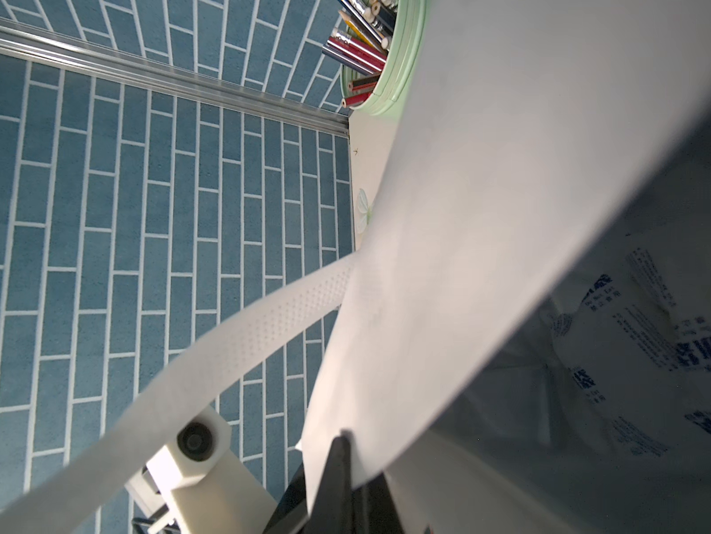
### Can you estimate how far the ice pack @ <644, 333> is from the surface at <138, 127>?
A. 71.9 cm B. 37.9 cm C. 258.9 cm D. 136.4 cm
A.

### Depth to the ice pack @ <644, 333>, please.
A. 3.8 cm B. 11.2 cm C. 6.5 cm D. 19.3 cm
D.

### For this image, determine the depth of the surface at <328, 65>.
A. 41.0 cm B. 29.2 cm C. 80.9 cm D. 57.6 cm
D.

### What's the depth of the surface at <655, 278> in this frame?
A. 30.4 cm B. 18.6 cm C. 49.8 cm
B.

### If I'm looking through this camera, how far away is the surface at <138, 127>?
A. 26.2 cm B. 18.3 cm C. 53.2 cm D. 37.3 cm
C.

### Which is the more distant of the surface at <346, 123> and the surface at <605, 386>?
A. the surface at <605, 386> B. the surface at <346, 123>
B.

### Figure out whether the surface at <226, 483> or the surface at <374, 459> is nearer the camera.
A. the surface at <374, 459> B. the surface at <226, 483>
A.

